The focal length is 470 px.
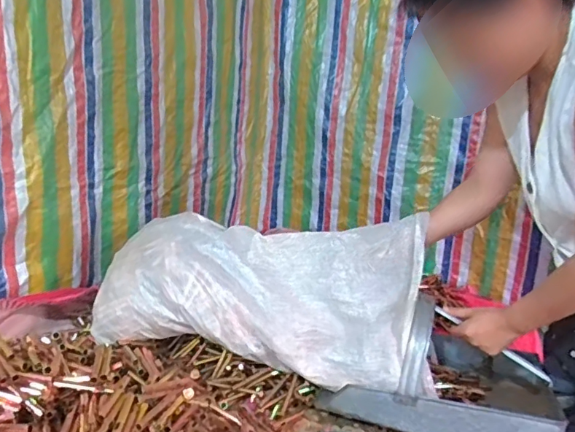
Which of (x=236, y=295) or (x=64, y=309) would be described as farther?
(x=64, y=309)

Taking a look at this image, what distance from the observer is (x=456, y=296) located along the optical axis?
1.556 meters

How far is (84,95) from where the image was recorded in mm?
1103

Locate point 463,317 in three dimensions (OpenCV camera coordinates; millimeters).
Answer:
(320, 186, 884)

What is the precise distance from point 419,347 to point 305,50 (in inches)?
46.63

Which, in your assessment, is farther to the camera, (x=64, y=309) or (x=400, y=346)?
(x=64, y=309)

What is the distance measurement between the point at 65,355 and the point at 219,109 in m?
1.035

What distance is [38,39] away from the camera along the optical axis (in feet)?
3.209

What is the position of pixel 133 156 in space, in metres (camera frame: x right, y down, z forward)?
(-0.425, -0.164, 1.273)

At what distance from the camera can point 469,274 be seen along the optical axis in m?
1.602

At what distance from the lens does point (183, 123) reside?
1410 mm

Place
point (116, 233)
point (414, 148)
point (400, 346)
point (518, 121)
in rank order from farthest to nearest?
point (414, 148) → point (116, 233) → point (400, 346) → point (518, 121)

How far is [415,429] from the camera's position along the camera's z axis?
79.9 centimetres

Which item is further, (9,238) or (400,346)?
(9,238)

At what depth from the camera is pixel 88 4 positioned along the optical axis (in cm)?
106.6

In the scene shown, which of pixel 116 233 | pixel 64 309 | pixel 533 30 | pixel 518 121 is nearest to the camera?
pixel 533 30

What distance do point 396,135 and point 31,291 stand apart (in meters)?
1.183

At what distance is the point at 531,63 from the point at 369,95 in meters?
0.913

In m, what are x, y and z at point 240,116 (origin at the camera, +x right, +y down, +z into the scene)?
(-0.169, -0.358, 1.683)

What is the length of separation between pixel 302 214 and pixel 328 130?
0.347 metres

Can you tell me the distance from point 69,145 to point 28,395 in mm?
658

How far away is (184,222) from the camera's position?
38.46 inches

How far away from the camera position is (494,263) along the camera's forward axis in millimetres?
1586
